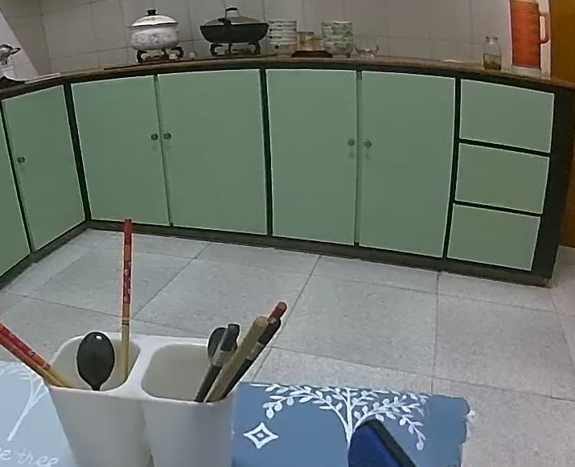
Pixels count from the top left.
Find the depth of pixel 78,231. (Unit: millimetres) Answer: ~2271 mm
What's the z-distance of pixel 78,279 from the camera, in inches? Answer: ~71.6 in
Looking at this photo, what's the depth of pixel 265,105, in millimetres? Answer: ~1860 mm
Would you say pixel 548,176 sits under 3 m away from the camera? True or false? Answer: True
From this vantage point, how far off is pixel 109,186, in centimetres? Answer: ~219.5 cm
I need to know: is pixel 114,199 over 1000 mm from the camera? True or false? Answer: True
